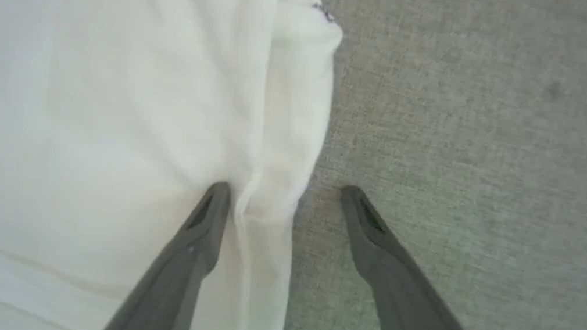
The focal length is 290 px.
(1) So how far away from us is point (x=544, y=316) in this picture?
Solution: Around 95 mm
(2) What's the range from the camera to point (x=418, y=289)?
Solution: Around 67 mm
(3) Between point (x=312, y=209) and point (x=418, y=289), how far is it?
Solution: Around 40 mm
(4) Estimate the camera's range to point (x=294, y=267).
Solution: Around 97 mm
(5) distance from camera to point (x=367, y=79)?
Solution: Around 93 mm
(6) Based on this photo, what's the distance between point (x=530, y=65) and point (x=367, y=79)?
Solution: Around 51 mm
